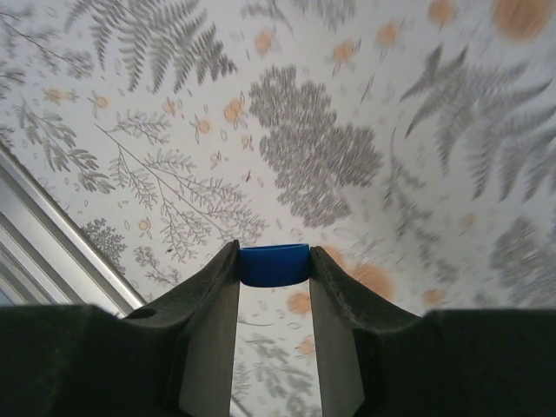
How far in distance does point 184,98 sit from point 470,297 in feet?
0.918

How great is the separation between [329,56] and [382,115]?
0.201 ft

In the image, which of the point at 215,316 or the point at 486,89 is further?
the point at 486,89

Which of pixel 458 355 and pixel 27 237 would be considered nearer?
pixel 458 355

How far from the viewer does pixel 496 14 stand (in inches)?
9.94

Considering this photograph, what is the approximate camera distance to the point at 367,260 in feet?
0.902

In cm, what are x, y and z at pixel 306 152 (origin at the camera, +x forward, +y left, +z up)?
(27.2, -2.1, 4.3)

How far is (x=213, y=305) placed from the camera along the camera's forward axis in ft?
0.281

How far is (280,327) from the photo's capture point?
0.285 m

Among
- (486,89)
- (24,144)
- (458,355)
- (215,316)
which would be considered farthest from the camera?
(24,144)

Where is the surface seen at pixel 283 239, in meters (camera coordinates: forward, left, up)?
(0.279, -0.003, -0.026)

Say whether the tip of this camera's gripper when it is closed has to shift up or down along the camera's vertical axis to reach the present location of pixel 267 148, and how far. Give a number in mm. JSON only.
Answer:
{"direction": "up", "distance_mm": 66}

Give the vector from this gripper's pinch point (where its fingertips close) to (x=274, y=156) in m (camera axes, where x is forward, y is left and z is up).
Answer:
(0.125, 0.003, 0.059)

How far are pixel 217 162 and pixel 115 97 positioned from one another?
100 millimetres

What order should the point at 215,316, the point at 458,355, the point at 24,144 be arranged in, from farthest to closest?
the point at 24,144
the point at 215,316
the point at 458,355

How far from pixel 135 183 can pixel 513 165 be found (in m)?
0.301

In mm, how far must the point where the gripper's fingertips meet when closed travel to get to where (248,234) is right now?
133

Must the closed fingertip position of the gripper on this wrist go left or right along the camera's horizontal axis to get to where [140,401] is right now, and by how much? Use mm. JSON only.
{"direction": "left", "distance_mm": 19}

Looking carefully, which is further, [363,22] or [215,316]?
[363,22]

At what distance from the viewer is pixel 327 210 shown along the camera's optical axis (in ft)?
0.899

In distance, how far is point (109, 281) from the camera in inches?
11.55

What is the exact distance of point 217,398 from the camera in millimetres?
92

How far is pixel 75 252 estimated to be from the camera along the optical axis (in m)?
0.295

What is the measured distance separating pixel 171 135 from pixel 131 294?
5.52 inches

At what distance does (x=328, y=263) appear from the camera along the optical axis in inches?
4.62

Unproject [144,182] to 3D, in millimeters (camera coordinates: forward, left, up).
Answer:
(284, 112, 21)

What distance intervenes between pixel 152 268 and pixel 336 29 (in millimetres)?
244
